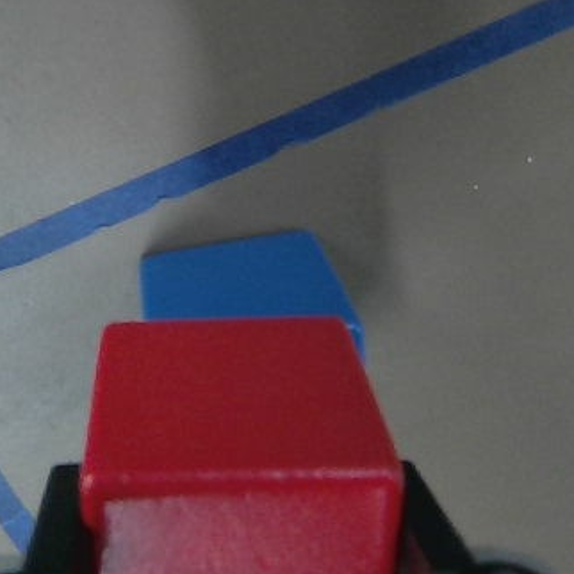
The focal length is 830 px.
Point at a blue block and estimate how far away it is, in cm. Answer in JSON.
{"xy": [266, 275], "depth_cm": 21.0}
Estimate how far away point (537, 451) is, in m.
0.27
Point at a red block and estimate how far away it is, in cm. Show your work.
Pixel: (243, 483)
Opposite edges: (81, 477), (400, 477)
Size in the image = 400 - 81 = 319 px
True size ~ 5.1 cm
Distance = focal length * true size / size in the image = 830 * 5.1 / 319 = 13.3 cm
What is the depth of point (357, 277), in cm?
23.5
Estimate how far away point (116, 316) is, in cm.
23.5
